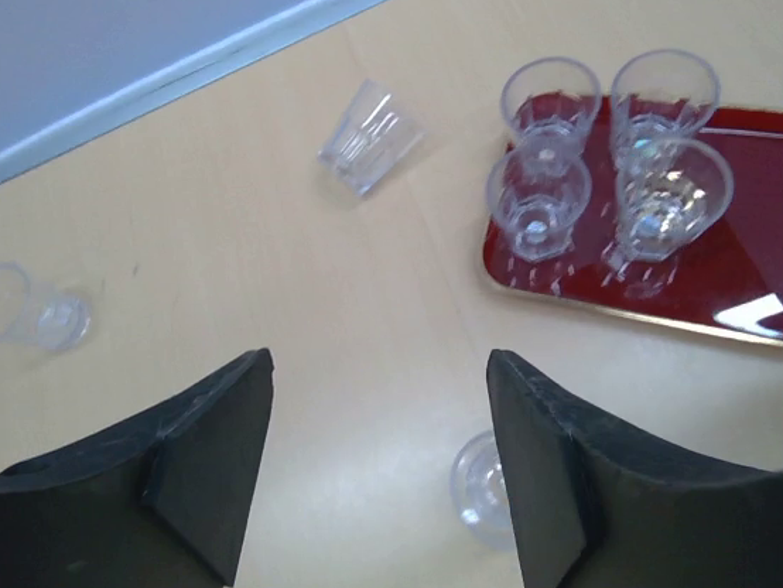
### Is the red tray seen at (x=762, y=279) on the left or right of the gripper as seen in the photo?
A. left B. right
B. right

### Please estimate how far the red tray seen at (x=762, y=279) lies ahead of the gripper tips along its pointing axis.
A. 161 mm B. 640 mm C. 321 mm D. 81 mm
A. 161 mm

